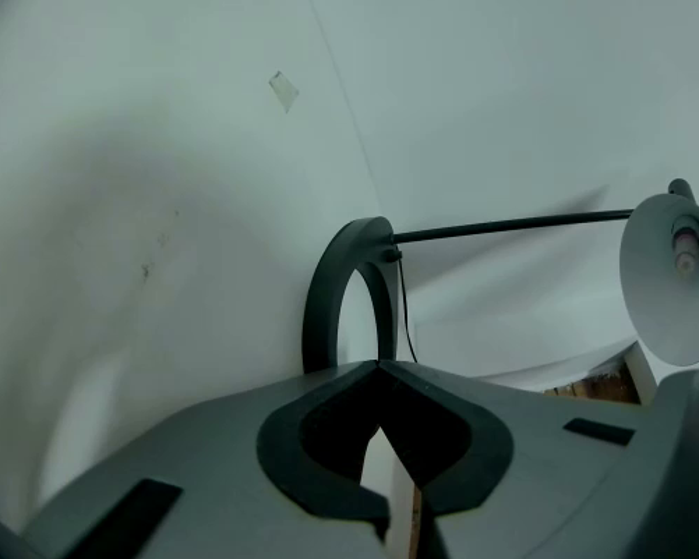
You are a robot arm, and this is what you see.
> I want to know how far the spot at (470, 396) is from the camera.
0.062 metres
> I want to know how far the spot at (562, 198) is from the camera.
0.213 metres
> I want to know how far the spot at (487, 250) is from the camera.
0.309 metres
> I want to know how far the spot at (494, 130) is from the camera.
0.181 metres
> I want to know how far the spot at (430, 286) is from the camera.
0.394 metres
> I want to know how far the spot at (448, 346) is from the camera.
0.443 metres
